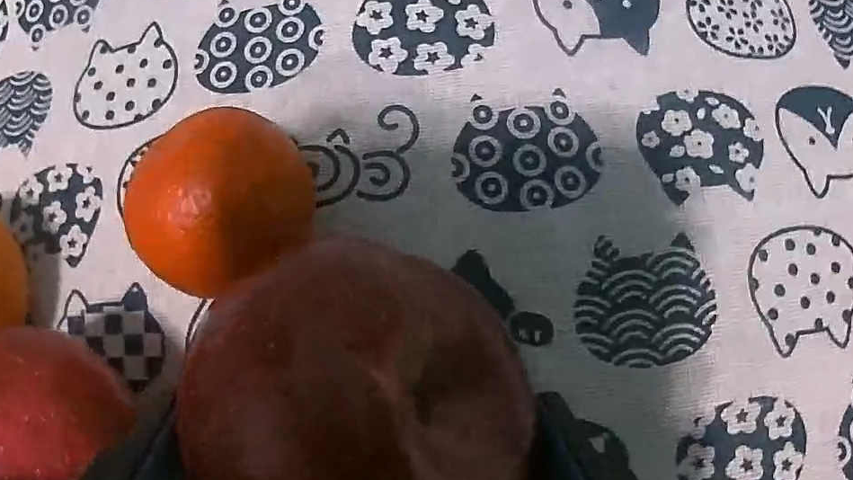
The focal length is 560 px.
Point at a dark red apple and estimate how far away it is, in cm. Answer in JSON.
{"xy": [356, 402], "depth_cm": 8.3}
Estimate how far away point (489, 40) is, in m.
0.147
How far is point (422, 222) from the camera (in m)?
0.145
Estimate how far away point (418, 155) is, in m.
0.148
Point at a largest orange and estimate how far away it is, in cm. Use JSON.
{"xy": [221, 195], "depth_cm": 11.5}
